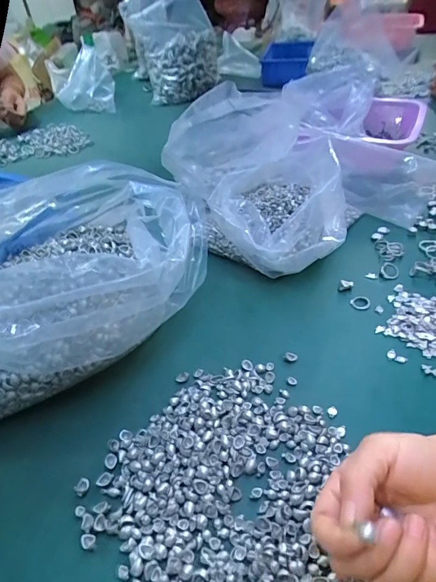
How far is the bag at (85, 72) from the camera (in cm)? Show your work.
Opposite edges: (82, 39), (82, 111)
Actual span ≈ 20.3 cm
Span in pixels = 111 - 39 = 72 px
Focal length ≈ 380 px
Distance from the camera = focal length × actual span / span in pixels = 380 × 20.3 / 72 = 107.1 cm
